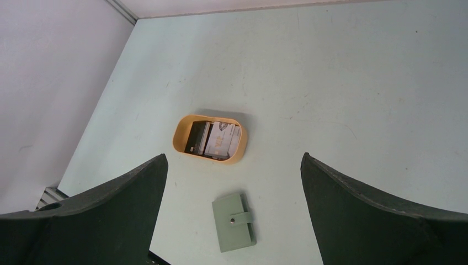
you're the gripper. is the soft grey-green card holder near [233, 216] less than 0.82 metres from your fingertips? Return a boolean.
true
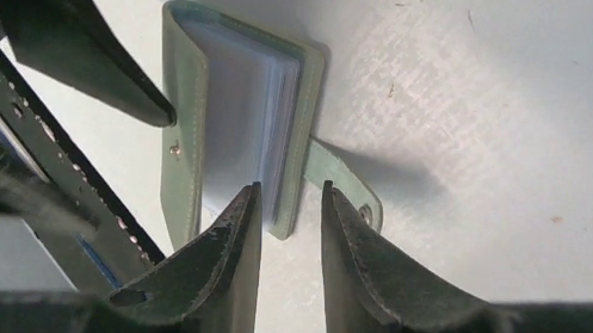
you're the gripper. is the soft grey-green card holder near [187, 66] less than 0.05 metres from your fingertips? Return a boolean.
false
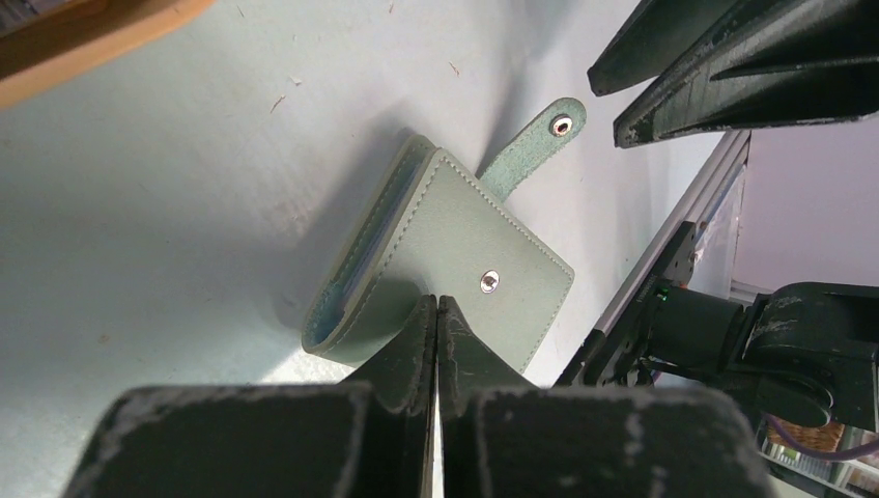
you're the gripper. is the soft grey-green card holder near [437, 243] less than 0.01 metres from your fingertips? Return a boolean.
false
